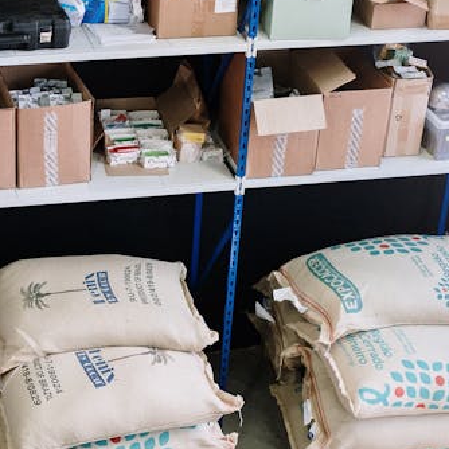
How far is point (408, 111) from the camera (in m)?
5.215
